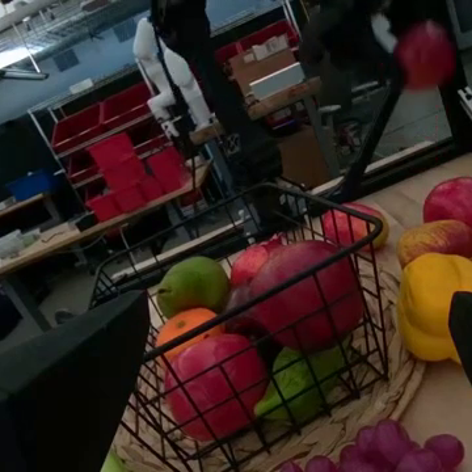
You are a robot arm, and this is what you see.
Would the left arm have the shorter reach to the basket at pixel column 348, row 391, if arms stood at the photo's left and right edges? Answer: No
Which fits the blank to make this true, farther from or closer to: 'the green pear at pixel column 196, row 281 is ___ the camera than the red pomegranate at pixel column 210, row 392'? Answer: Farther from
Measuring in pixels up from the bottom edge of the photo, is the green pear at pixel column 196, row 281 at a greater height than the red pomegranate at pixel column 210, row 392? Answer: Yes
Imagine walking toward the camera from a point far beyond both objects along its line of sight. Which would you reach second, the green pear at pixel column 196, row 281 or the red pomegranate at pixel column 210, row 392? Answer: The red pomegranate
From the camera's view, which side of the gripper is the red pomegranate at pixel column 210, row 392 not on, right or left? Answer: Right
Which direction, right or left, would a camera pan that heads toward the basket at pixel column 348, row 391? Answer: Right
